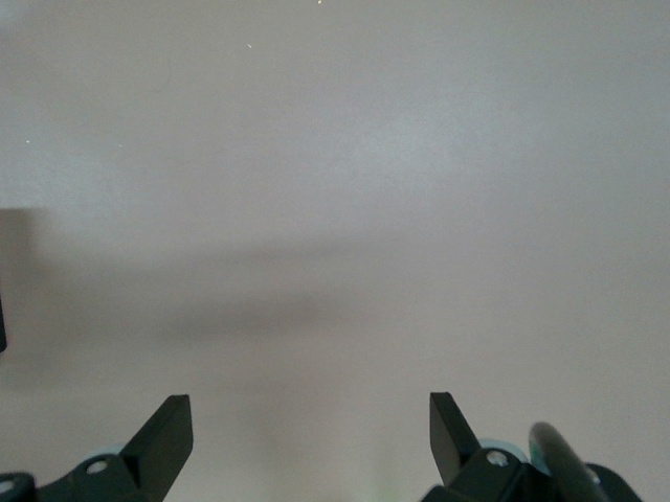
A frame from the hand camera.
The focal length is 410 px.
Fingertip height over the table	457 mm.
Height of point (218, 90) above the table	0 mm.
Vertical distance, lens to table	610 mm.
